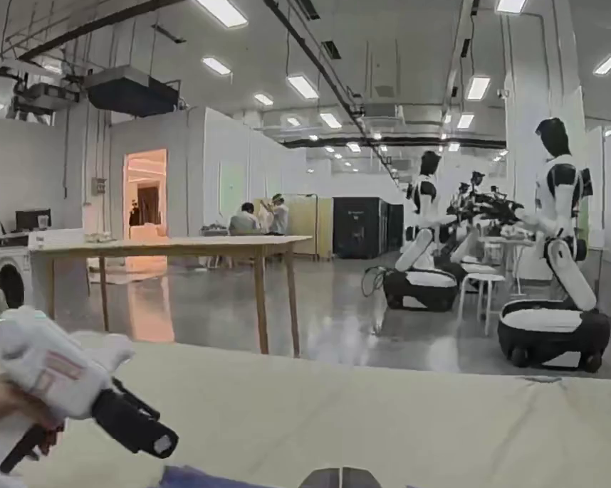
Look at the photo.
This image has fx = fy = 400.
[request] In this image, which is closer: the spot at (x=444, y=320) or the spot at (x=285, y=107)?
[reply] the spot at (x=444, y=320)
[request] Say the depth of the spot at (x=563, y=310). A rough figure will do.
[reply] 7 feet
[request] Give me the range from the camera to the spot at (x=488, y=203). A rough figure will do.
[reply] 7 feet
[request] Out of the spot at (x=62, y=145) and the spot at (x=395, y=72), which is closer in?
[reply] the spot at (x=62, y=145)
